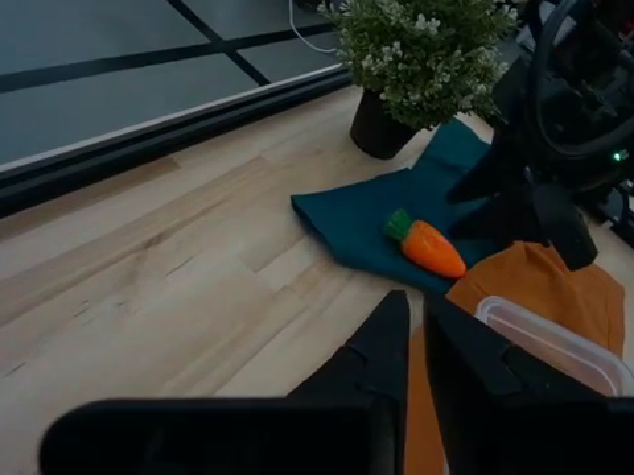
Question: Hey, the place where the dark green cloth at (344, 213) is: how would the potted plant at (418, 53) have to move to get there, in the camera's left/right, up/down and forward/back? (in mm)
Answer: left 69 mm, then down 141 mm, then forward 34 mm

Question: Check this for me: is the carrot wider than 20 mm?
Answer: yes

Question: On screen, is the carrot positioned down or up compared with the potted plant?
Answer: down

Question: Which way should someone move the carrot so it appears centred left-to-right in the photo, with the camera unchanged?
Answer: left

